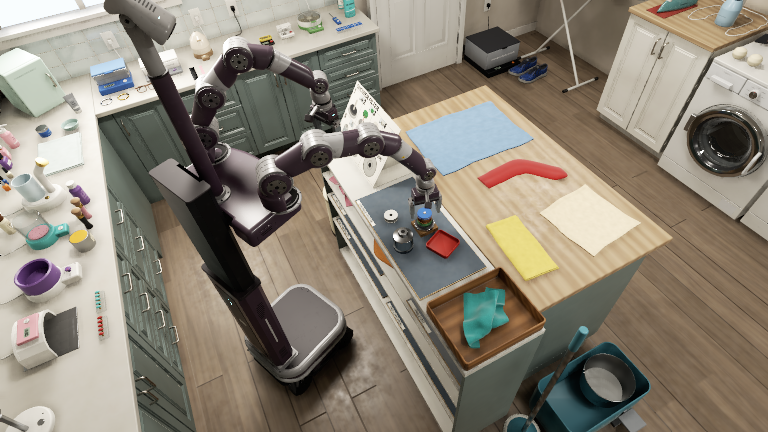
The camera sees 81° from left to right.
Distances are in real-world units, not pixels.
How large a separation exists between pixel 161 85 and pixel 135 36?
0.130m

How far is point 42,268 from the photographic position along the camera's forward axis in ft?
6.150

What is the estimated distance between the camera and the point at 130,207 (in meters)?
2.684

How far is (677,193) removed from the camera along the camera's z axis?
305.3cm

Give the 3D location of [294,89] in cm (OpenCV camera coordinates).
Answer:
(-63.7, -90.0, 320.8)

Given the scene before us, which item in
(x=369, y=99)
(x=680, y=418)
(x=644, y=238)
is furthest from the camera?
(x=680, y=418)

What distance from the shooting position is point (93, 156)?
2.417m

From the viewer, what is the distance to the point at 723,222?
2872mm

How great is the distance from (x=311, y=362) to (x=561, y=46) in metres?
3.801

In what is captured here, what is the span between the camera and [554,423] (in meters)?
2.013

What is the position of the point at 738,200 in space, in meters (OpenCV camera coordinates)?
(2.191, -0.096, 2.785)

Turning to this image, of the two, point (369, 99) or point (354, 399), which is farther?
point (354, 399)

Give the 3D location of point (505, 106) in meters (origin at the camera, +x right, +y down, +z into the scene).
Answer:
(0.627, -0.565, 2.326)

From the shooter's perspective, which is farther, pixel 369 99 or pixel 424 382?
pixel 424 382

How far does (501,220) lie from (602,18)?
9.730ft

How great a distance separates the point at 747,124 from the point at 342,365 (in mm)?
2613

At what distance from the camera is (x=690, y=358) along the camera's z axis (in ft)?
7.616

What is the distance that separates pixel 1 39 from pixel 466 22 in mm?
3431

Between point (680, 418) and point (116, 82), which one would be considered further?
point (116, 82)

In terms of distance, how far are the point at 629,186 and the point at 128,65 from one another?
350.9 cm

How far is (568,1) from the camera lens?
4075 mm

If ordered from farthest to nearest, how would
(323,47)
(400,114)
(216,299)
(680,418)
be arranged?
(400,114) > (323,47) > (216,299) > (680,418)

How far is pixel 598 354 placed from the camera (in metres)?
2.140
